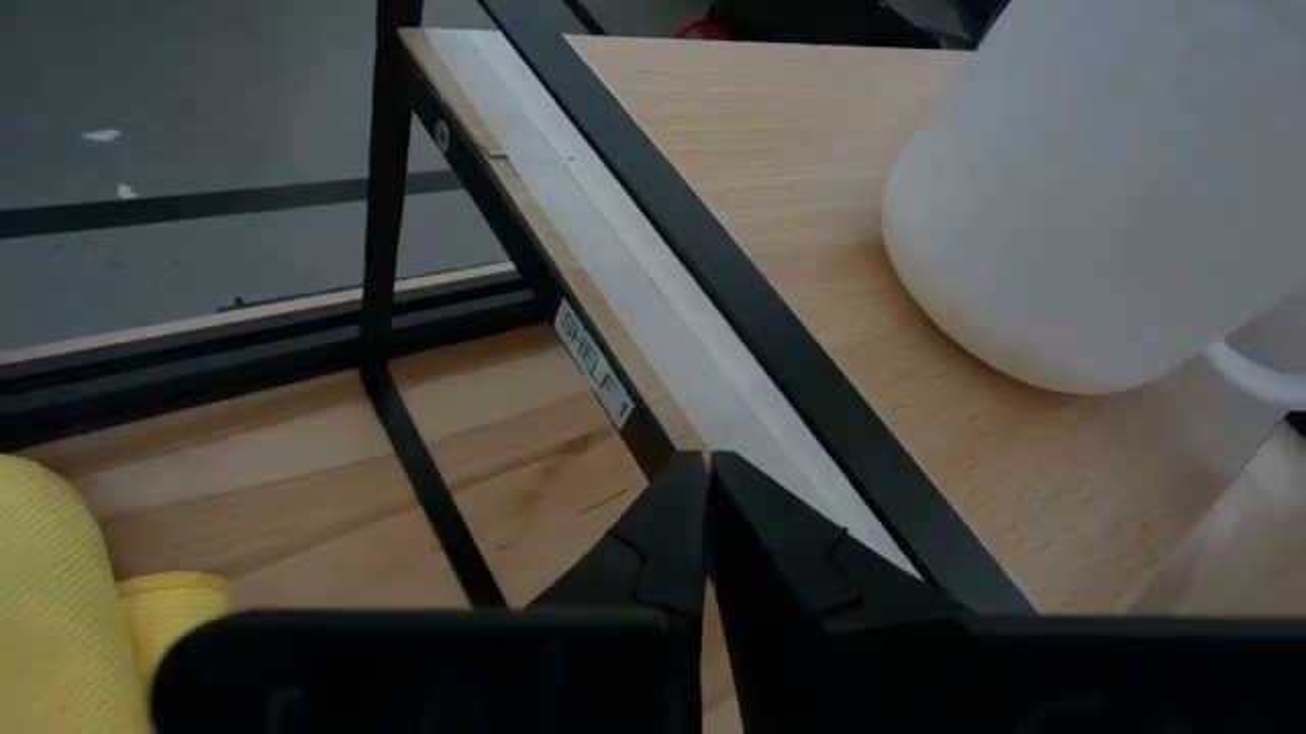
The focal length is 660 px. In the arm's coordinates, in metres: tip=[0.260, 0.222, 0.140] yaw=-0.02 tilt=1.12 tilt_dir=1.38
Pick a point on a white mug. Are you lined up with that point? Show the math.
White mug: pixel (1094, 194)
Spot straight below the gripper: (534, 725)
Gap right in the image ≈ 0.071 m
Gap up in the image ≈ 0.060 m
Image right, in the arm's axes = (cos(yaw), sin(yaw)) = (cos(-0.02), sin(-0.02)) = (1.000, -0.020)
Image up, in the arm's axes = (-sin(yaw), cos(yaw)) = (0.020, 1.000)
Move = gap right × image right + gap up × image up = 0.071 × (1.000, -0.020) + 0.060 × (0.020, 1.000) = (0.072, 0.059) m
Goal = tip + move = (0.260, 0.222) + (0.072, 0.059) = (0.332, 0.281) m
Length of the move = √(0.072² + 0.059²) = 0.093 m
Lined up (within 0.02 m)? 0.093 ≥ 0.02, so no
